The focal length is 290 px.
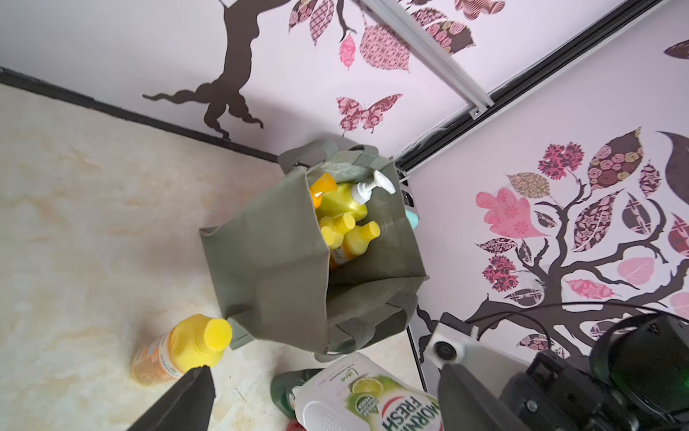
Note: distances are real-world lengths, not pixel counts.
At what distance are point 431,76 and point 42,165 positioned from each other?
0.78 metres

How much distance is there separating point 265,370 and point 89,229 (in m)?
0.36

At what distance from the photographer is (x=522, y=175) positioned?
2.604 feet

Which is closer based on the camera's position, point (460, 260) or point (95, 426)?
point (95, 426)

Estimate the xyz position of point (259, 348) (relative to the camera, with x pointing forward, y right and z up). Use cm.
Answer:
(53.1, -15.8, -23.1)

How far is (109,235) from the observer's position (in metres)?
0.43

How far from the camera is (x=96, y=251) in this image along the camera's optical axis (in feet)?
1.35

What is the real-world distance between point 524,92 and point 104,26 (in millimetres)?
915

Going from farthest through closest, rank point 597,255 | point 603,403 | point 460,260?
point 460,260 > point 597,255 > point 603,403

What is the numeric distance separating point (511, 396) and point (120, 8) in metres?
0.66

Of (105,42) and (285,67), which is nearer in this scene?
(105,42)

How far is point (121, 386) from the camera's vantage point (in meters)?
0.37

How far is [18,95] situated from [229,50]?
0.33 metres

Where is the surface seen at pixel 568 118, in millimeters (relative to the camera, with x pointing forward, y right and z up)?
(739, 529, 215)

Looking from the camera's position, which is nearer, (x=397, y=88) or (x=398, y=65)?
(x=398, y=65)

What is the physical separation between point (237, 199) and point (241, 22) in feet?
1.02

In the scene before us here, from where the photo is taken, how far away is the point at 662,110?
63.7cm

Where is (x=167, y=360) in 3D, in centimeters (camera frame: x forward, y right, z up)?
(28.3, -17.9, -13.7)

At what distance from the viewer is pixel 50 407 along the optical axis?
320mm

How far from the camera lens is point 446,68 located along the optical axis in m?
0.67

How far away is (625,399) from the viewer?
0.27 meters

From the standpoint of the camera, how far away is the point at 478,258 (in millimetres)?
842

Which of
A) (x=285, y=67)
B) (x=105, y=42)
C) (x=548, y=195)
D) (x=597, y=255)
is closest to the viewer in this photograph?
(x=105, y=42)
